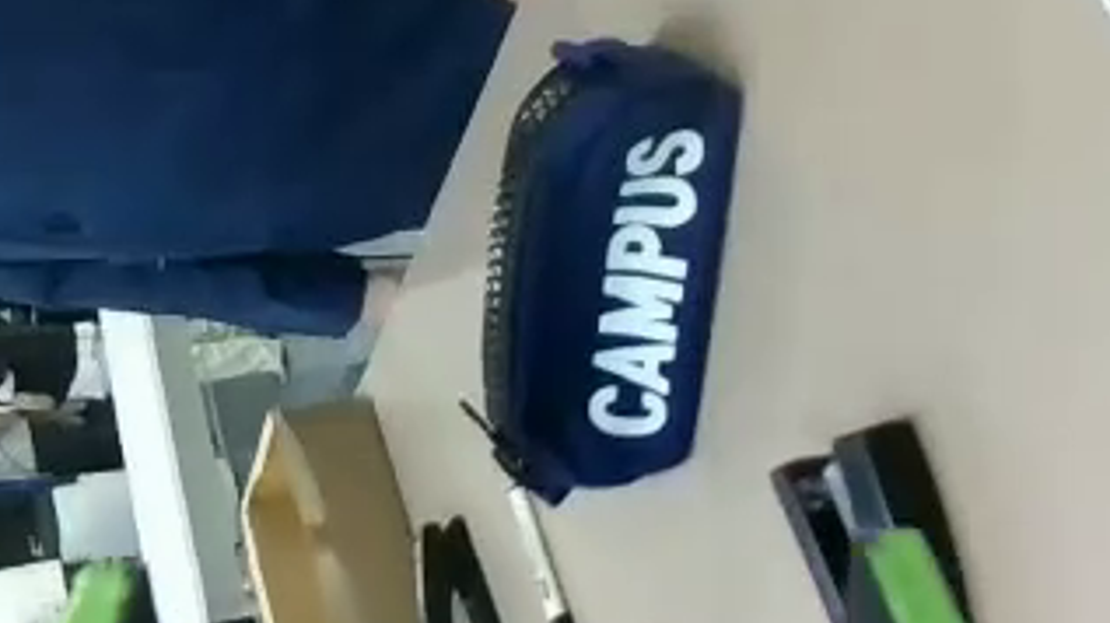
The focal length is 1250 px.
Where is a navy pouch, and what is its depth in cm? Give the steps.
Pixel: (614, 274)
Edges: (488, 256), (716, 289)
Apparent span = √((716 − 488)² + (289 − 256)²) = 230 px
Real span ≈ 10.5 cm
Distance from the camera = focal length × real span / apparent span = 1250 × 10.5 / 230 = 57.1 cm
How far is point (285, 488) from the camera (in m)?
1.102
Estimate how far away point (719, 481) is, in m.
0.575
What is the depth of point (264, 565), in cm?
112.7
